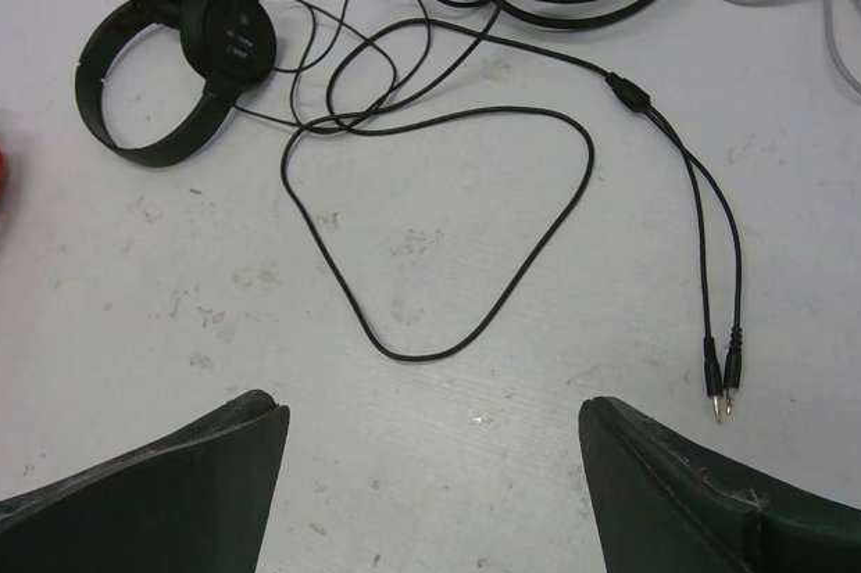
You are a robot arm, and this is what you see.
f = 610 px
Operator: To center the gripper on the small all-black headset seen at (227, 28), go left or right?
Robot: Left, I think.
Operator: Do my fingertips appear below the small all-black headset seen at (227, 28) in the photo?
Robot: Yes.
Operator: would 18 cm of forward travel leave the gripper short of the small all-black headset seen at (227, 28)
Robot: yes
